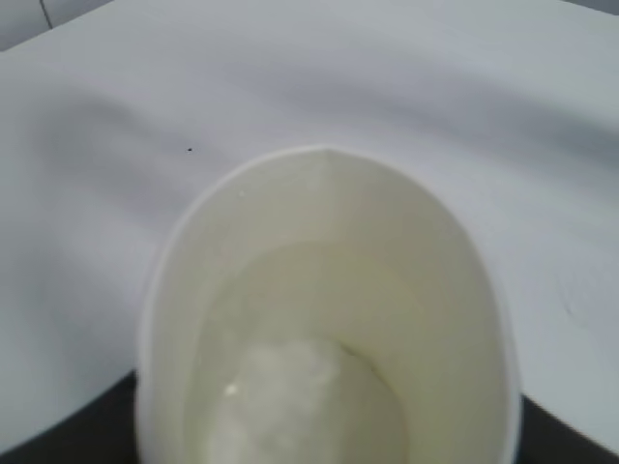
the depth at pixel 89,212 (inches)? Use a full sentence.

The depth of pixel 89,212 is 12 inches.

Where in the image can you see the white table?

291,87

